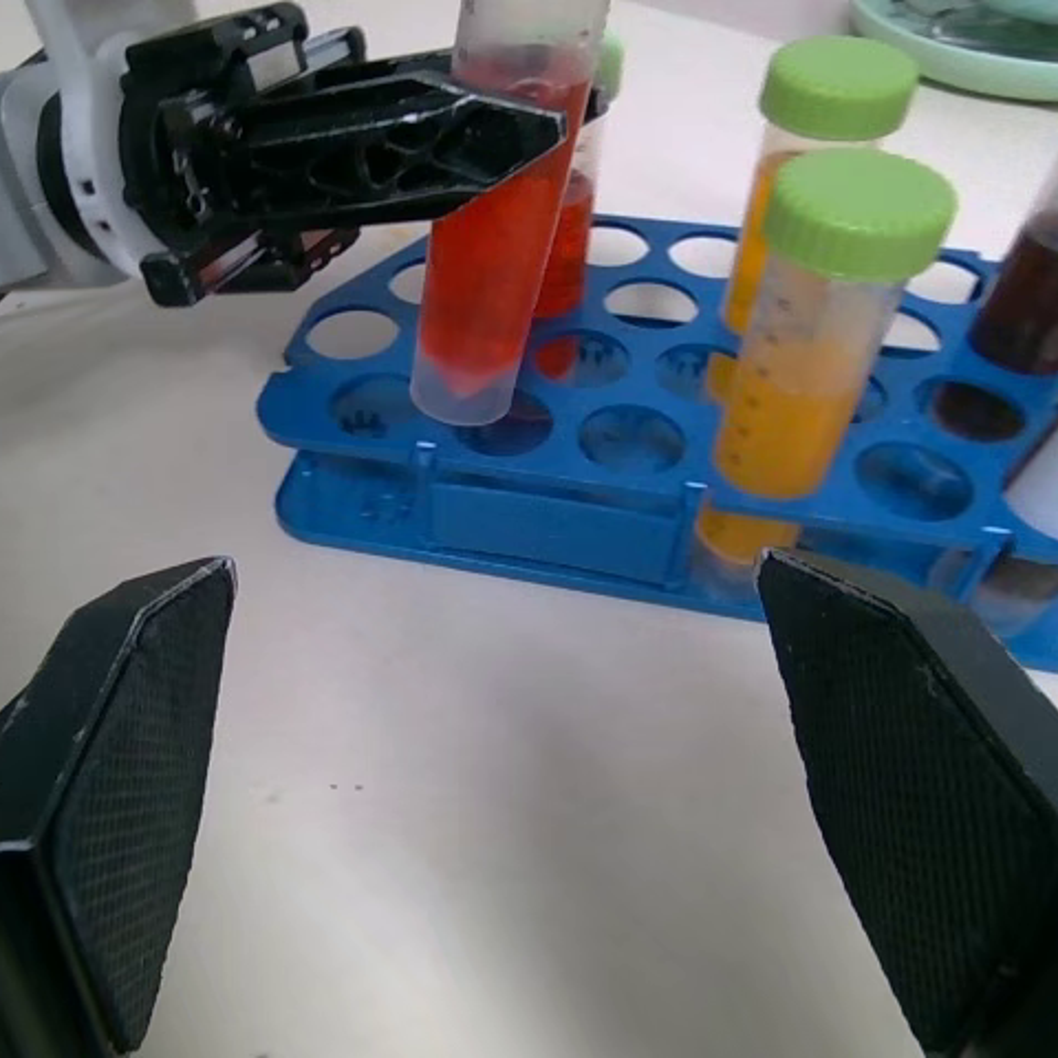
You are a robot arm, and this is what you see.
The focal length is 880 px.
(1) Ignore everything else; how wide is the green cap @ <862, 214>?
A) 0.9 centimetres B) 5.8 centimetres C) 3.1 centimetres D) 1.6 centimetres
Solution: C
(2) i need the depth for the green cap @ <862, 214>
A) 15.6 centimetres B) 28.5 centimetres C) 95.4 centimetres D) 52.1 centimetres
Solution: A
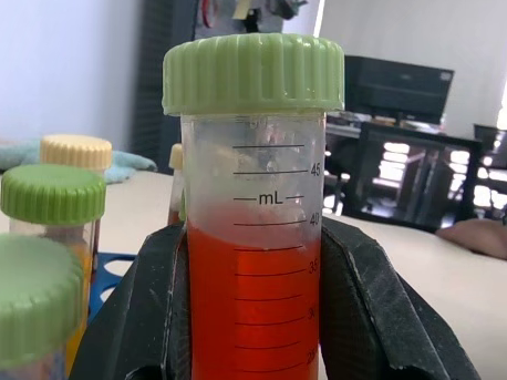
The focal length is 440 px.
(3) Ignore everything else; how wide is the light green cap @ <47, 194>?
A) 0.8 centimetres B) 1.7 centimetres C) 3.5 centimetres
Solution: C
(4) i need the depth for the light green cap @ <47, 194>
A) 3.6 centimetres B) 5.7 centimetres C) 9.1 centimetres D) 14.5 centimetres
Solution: D
